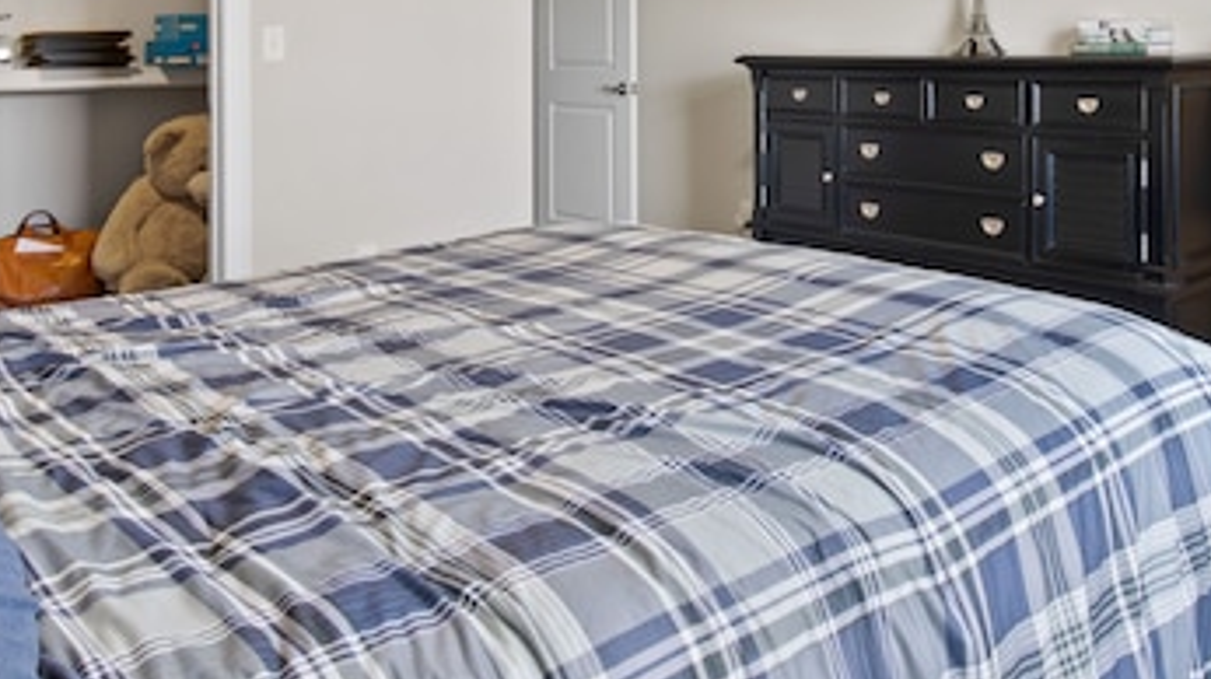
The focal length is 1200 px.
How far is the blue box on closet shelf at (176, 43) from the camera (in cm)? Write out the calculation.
Opposite edges: (143, 46), (209, 46)
Real size ≈ 25.1 cm
Size in the image = 209 − 143 = 66 px
Distance from the camera = focal length × real size / size in the image = 1200 × 25.1 / 66 = 456.4 cm
